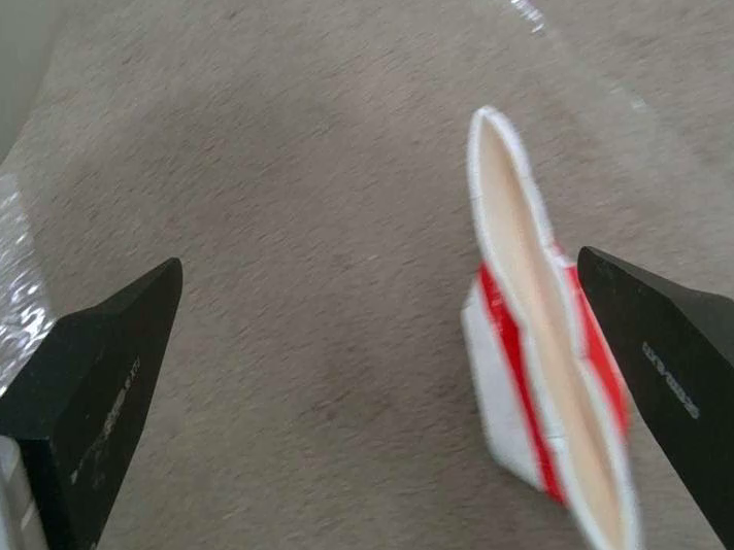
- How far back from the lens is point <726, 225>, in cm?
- 32.2 cm
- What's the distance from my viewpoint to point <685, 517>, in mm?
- 256 mm
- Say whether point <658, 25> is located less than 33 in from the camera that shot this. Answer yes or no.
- yes
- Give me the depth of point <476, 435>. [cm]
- 27.3 cm
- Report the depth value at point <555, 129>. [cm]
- 35.9 cm
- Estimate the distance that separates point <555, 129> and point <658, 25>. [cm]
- 12.4 cm
